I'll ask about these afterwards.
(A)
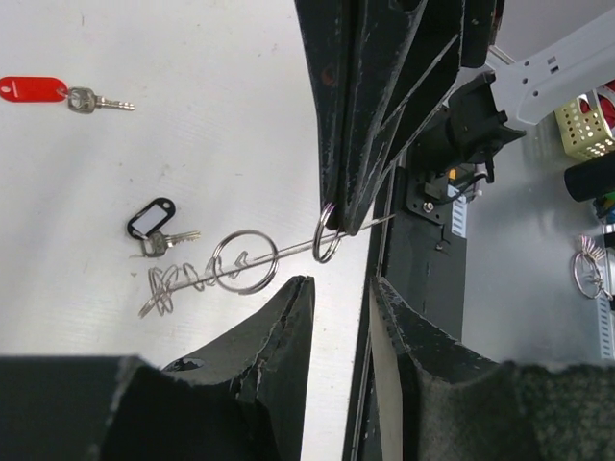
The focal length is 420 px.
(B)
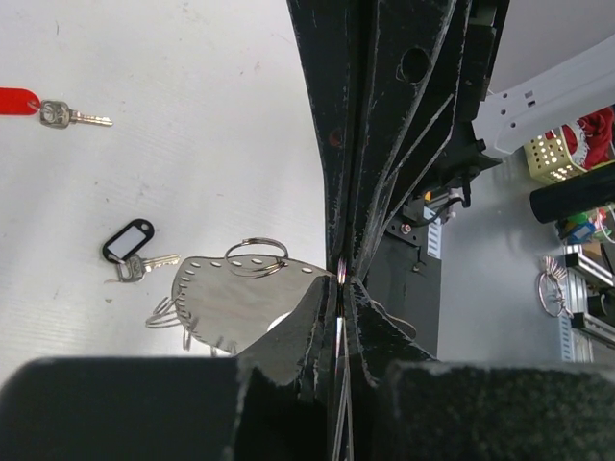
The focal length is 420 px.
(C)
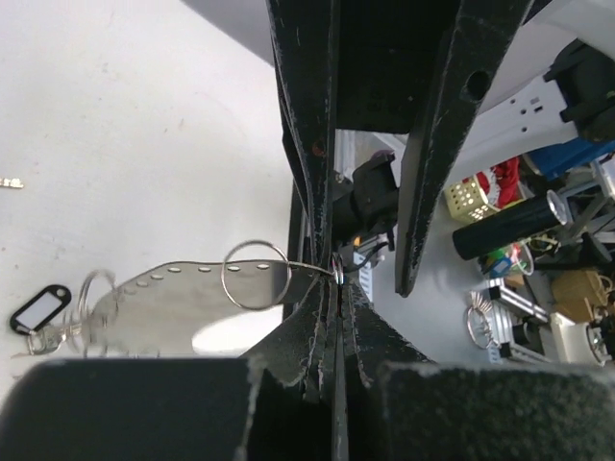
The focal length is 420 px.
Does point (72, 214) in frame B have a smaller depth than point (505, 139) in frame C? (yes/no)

Yes

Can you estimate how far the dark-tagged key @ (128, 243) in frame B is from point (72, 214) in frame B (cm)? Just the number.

4.7

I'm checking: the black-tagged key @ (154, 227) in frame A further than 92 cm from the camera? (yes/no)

No

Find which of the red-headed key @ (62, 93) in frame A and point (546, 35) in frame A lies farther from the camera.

point (546, 35) in frame A

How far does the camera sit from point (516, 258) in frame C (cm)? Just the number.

82.5

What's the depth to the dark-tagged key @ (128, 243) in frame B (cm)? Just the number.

36.7

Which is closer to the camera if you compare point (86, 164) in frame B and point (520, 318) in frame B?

point (86, 164) in frame B

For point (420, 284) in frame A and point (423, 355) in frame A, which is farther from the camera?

point (420, 284) in frame A

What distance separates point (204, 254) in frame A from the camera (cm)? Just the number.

40.2

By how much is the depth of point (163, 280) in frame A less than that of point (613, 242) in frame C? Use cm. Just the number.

253.1

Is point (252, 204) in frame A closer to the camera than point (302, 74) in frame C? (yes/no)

No

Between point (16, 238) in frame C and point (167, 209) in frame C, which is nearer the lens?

point (16, 238) in frame C

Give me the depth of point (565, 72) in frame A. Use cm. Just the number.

39.4

